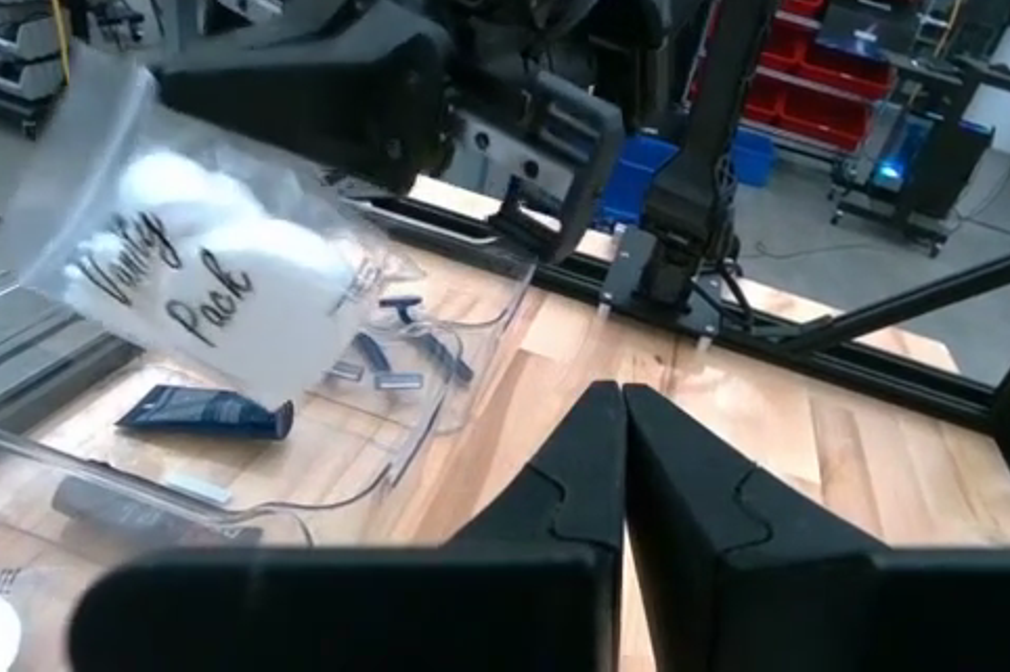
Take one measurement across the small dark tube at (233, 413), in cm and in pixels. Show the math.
Physical size: about 10.4 cm
Opposite edges: (134, 407), (292, 417)
Apparent size = sqrt((292 - 134)^2 + (417 - 407)^2) = 158 px
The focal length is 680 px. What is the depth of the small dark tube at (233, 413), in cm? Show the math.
Depth = focal length * physical size / apparent size = 680 * 10.4 / 158 = 44.8 cm
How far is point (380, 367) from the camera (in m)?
0.535
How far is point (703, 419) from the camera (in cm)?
59.0
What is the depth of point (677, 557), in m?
0.072
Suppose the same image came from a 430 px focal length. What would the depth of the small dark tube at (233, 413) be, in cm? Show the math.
Depth = focal length * physical size / apparent size = 430 * 10.4 / 158 = 28.3 cm
